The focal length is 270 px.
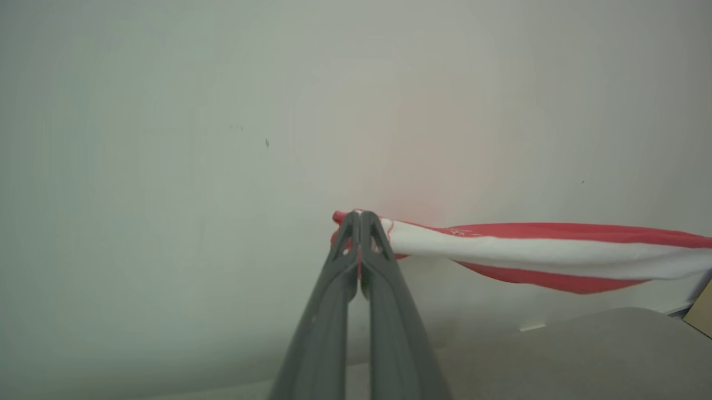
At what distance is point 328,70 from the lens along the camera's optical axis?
0.327 meters

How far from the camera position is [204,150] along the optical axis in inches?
12.81

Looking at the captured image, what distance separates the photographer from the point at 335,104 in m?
0.340

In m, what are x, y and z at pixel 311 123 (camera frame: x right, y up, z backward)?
(-0.053, 0.086, -0.340)

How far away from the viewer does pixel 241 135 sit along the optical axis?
32.8cm

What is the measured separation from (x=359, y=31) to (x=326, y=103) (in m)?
0.093

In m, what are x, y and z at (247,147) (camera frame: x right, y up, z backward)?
(-0.130, 0.055, -0.333)

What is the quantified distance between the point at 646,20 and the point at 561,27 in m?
0.106

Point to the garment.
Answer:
[529, 250]

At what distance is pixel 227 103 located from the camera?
0.315 meters

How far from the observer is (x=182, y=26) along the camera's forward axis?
28.0cm

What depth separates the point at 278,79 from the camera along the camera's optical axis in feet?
1.046

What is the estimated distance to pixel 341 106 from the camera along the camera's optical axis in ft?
1.124

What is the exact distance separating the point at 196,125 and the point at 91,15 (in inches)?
5.54
